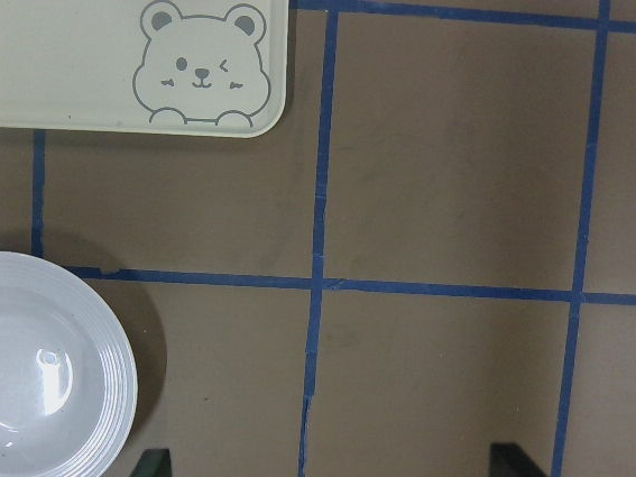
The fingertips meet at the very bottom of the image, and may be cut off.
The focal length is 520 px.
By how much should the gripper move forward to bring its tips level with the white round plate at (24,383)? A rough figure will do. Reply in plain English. Ignoring sideways offset, the white round plate is ahead of the fingertips along the approach axis by 29 cm.
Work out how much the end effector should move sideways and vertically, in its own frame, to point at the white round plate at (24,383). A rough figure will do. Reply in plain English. Aligning the claw with the white round plate at (24,383) in the gripper's own frame takes 25 cm to the left and 8 cm down.
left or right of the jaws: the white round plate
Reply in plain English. To bring the tool in line with the white round plate, nudge it left.
